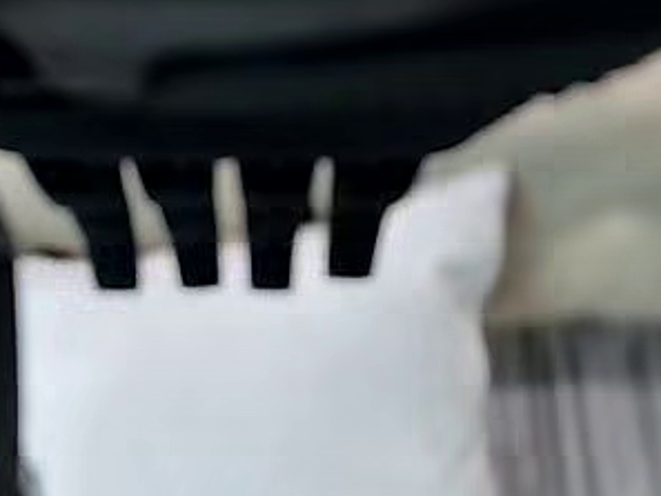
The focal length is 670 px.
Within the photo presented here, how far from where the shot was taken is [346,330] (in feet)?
1.309

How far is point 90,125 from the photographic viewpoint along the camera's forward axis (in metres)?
0.070

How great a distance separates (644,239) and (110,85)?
41.0 centimetres

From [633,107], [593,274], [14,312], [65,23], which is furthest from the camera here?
[593,274]

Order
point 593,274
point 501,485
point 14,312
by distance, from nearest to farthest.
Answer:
1. point 14,312
2. point 593,274
3. point 501,485

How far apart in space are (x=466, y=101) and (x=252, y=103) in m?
0.022

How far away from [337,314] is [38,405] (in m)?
0.241

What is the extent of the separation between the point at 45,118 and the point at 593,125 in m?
0.321

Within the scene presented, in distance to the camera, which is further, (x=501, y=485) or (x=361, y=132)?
(x=501, y=485)

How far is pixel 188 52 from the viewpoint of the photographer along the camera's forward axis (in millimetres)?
59

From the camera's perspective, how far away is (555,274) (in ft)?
1.517

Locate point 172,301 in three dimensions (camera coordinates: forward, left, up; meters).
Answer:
(0.434, 0.104, -0.035)

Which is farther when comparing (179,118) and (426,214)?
(426,214)

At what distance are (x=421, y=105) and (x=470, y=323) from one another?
378 mm

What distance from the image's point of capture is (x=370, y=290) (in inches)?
15.77

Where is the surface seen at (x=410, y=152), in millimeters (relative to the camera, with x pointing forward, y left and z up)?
(81, -9, 11)

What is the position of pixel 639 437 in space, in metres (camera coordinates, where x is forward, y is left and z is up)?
(0.565, -0.252, -0.156)

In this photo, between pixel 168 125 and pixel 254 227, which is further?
pixel 254 227

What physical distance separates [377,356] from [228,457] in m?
0.116

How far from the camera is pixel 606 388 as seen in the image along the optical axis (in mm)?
592

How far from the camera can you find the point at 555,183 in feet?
1.261

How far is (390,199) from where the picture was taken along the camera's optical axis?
11.4cm

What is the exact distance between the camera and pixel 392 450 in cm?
41.1
